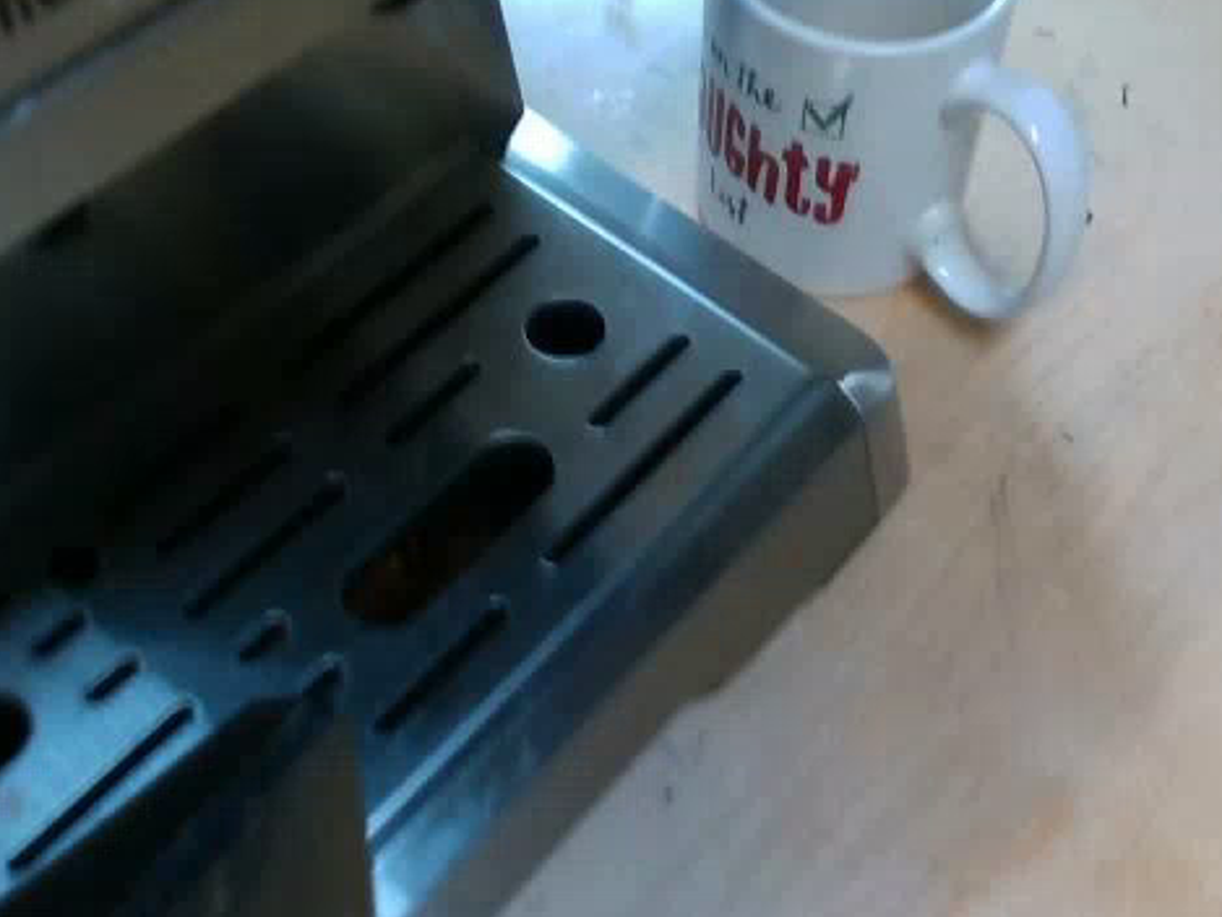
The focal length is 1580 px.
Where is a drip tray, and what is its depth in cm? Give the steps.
Location: (504, 480)
Edge pixels: (147, 391), (578, 812)
Apparent size = √((578 - 147)² + (812 - 391)²) = 602 px
True size ≈ 13.2 cm
Distance = focal length × true size / apparent size = 1580 × 13.2 / 602 = 34.6 cm
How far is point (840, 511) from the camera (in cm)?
37.9
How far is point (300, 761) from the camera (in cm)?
10.4
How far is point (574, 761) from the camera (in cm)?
33.0
